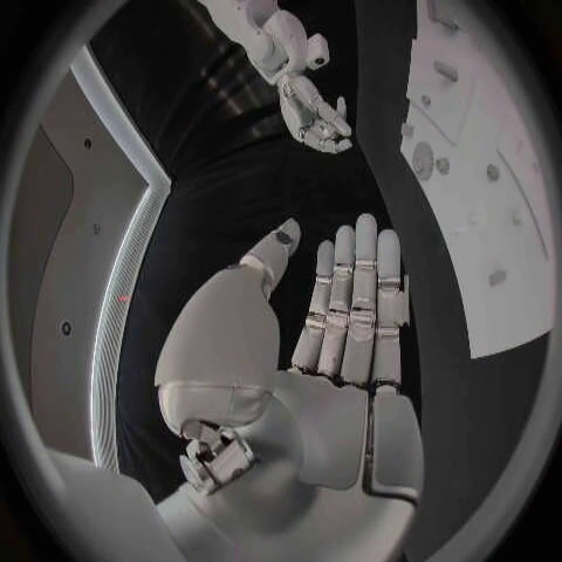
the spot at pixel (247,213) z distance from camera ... 1.076 metres
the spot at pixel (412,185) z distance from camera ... 0.215 metres
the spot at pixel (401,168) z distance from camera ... 0.240 metres
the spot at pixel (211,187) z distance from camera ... 1.309 metres
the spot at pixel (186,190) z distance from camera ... 1.393 metres
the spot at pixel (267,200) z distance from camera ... 1.091 metres
